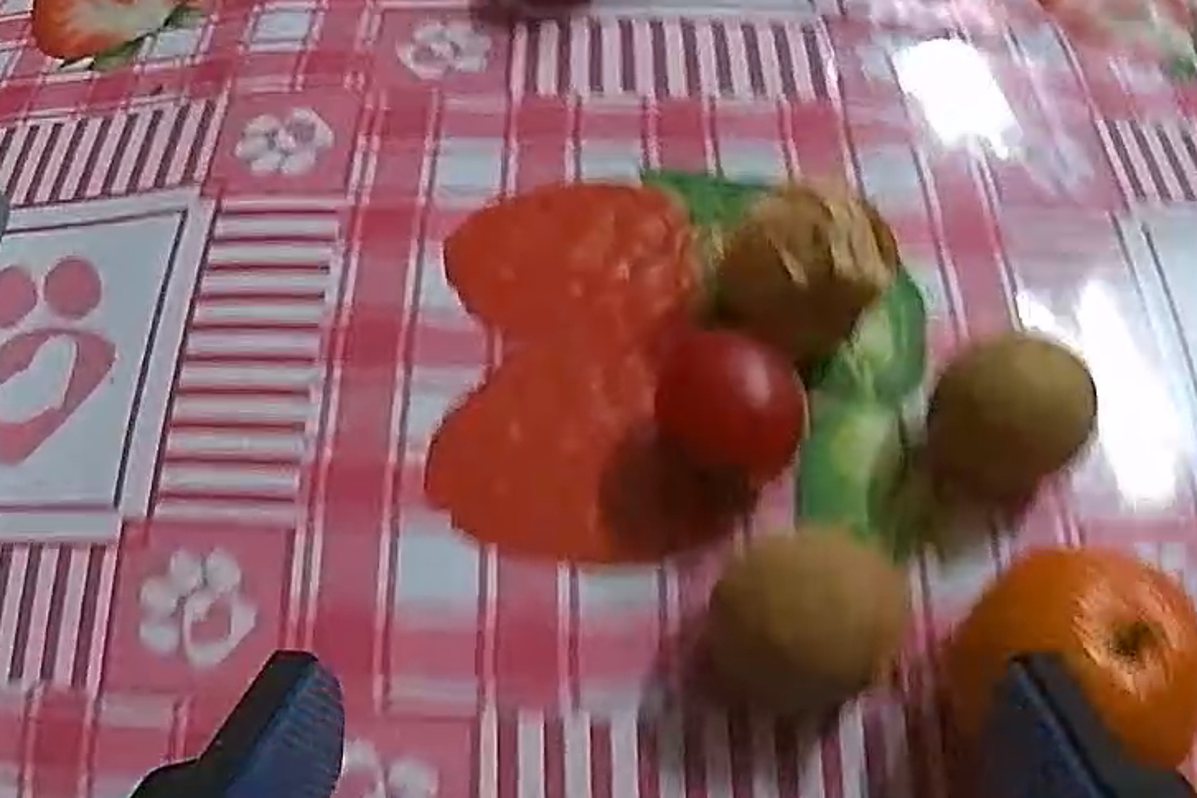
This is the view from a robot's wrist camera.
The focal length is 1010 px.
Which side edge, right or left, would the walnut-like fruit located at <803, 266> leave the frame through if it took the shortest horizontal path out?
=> right
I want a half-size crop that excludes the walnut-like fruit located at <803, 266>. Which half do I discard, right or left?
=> right
